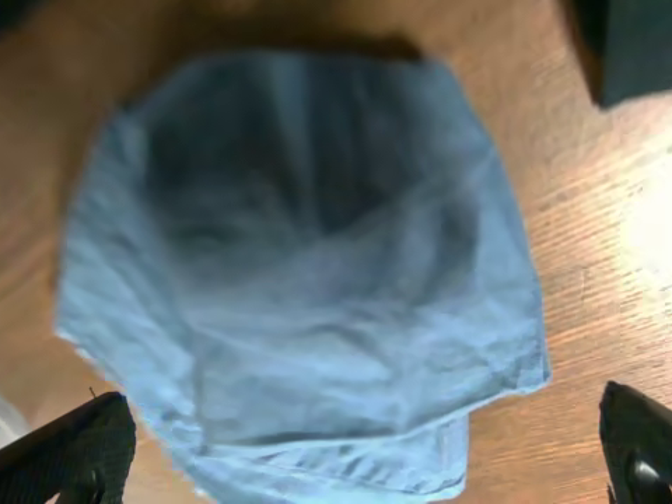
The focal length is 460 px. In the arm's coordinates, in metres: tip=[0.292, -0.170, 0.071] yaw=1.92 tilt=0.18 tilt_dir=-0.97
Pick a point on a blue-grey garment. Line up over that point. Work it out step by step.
Blue-grey garment: pixel (310, 259)
Going straight down, the gripper lands at: (379, 280)
Error right in the image ≈ -0.022 m
Error up in the image ≈ 0.007 m
Image right, in the arm's axes = (cos(yaw), sin(yaw)) = (cos(1.92), sin(1.92)) = (-0.342, 0.940)
Image up, in the arm's axes = (-sin(yaw), cos(yaw)) = (-0.940, -0.342)
Move = error right × image right + error up × image up = -0.022 × (-0.342, 0.940) + 0.007 × (-0.940, -0.342) = (0.001, -0.023) m
New position = tip + move = (0.292, -0.170) + (0.001, -0.023) = (0.293, -0.193) m
Distance to move = √(0.001² + (-0.023)²) = 0.023 m
Lined up before the move (within 0.02 m)? 0.023 ≥ 0.02, so no
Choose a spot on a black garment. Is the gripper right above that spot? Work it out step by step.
Black garment: pixel (667, 44)
Going straight down, the gripper lands at: (379, 280)
Error right in the image ≈ 0.070 m
Error up in the image ≈ 0.069 m
Image right, in the arm's axes = (cos(yaw), sin(yaw)) = (cos(1.92), sin(1.92)) = (-0.342, 0.940)
Image up, in the arm's axes = (-sin(yaw), cos(yaw)) = (-0.940, -0.342)
Move = error right × image right + error up × image up = 0.070 × (-0.342, 0.940) + 0.069 × (-0.940, -0.342) = (-0.089, 0.042) m
New position = tip + move = (0.292, -0.170) + (-0.089, 0.042) = (0.203, -0.128) m
Distance to move = √((-0.089)² + 0.042²) = 0.098 m
Lined up (within 0.02 m)? 0.098 ≥ 0.02, so no
